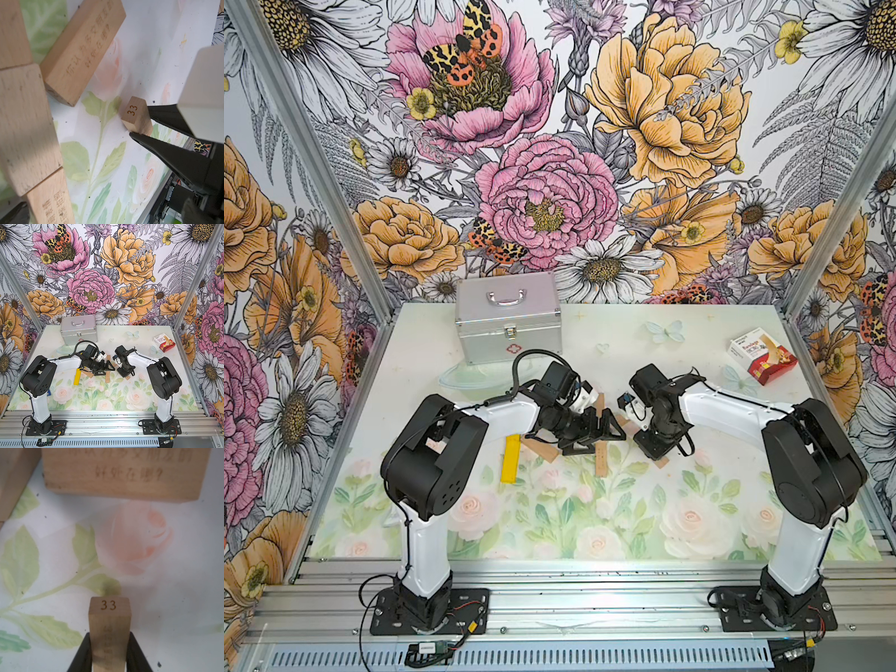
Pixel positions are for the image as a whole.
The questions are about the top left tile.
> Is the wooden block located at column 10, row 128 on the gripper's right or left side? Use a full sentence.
With the gripper as reference, the wooden block located at column 10, row 128 sits to the left.
